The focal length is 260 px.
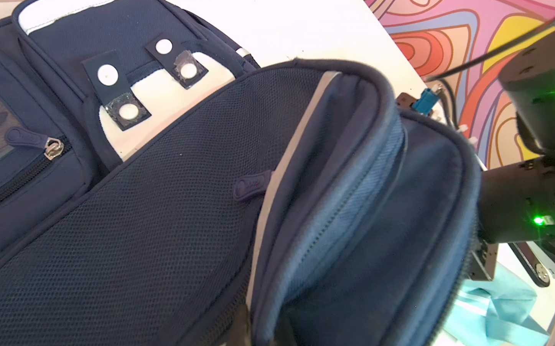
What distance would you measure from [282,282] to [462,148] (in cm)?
7.2

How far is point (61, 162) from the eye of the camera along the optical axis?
7.23 inches

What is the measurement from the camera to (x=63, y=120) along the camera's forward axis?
196 millimetres

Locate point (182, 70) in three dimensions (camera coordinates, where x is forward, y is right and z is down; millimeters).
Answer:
(252, -97, -98)

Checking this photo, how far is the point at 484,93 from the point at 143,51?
2.127ft

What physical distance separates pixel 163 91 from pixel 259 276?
20.8 cm

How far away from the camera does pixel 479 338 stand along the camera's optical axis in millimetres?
341

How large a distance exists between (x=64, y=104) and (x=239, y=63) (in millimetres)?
169

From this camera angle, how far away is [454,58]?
605 millimetres

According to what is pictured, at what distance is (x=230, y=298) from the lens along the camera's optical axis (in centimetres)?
13.6

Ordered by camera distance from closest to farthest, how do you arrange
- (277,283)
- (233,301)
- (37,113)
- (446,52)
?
1. (277,283)
2. (233,301)
3. (37,113)
4. (446,52)

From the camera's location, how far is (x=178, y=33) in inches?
10.76

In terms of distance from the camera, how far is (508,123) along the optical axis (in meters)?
0.57

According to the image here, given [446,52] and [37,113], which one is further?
[446,52]

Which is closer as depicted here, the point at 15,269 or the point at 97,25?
the point at 15,269

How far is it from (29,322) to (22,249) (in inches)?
1.75

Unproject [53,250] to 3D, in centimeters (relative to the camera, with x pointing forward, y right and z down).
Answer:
(14.7, -14.3, 4.6)

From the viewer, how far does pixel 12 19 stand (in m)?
0.22

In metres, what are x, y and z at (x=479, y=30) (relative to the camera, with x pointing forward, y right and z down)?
(0.559, 0.388, -0.261)

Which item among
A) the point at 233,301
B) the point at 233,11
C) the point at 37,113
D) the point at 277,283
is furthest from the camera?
the point at 233,11

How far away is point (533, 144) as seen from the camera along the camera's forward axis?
0.22m

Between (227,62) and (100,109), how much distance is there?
0.13 meters

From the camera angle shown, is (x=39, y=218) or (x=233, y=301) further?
(x=39, y=218)
